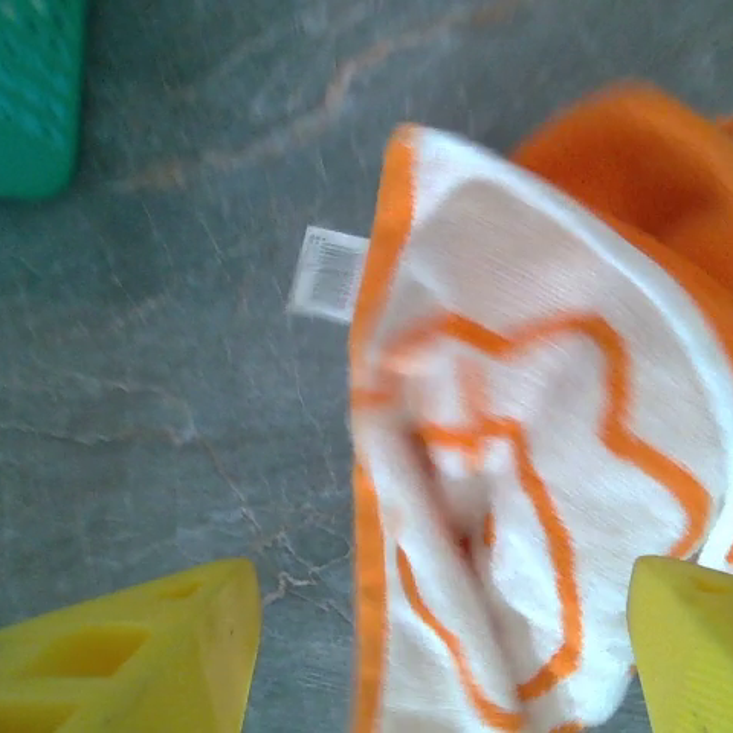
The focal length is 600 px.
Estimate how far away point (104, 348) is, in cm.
23.7
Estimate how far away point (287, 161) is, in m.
0.222
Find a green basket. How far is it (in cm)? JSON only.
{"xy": [12, 49], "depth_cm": 19.6}
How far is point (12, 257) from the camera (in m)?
0.246
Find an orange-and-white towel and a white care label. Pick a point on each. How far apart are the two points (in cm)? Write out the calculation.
Orange-and-white towel: at (626, 335), depth: about 14.2 cm
White care label: at (332, 258), depth: about 21.8 cm
Offset in the image plane: about 9.0 cm
Depth offset = 21.8 - 14.2 = 7.6 cm
Straight-line distance = sqrt(offset in the image plane^2 + depth offset^2) = sqrt(9.0^2 + 7.6^2) = 11.8 cm
